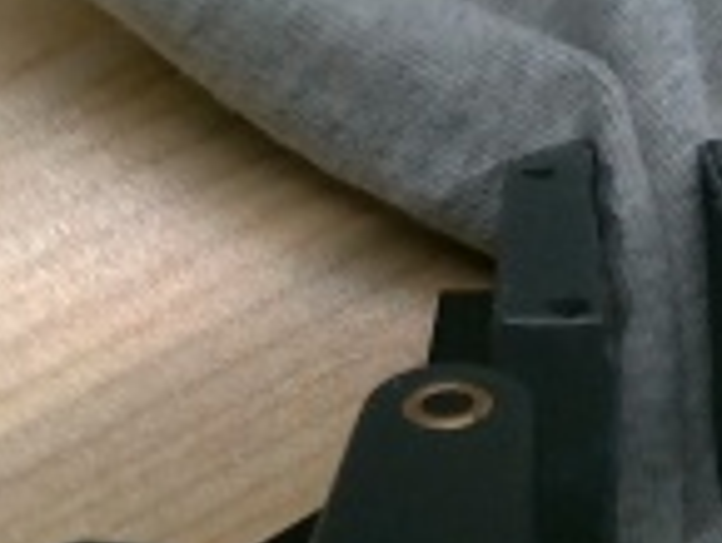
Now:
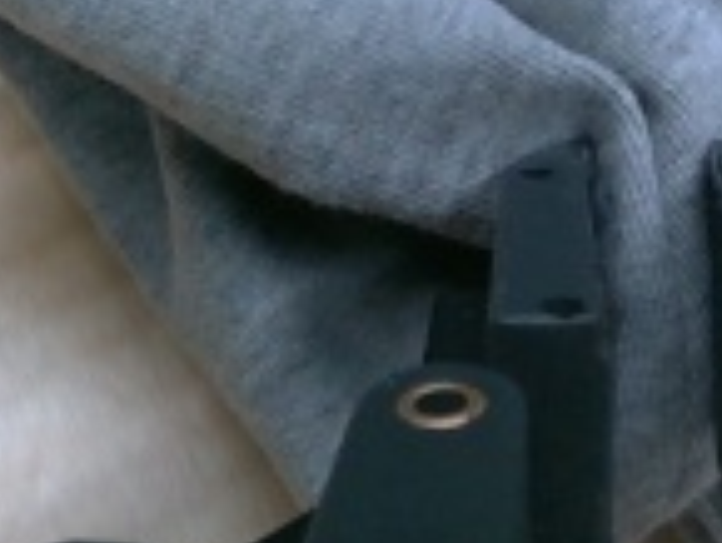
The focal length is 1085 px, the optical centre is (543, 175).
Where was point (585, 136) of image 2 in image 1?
moved
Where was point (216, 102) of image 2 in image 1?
moved
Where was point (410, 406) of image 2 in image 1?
on the gripper
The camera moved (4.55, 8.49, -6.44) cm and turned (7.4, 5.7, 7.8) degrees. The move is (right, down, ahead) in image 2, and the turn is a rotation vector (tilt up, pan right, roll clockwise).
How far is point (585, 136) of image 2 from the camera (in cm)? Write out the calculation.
Same point in image 1: it moved, so can't triangulate
Estimated depth ≈ 10.1 cm
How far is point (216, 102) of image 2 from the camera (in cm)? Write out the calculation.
Same point in image 1: it moved, so can't triangulate
Estimated depth ≈ 9.3 cm
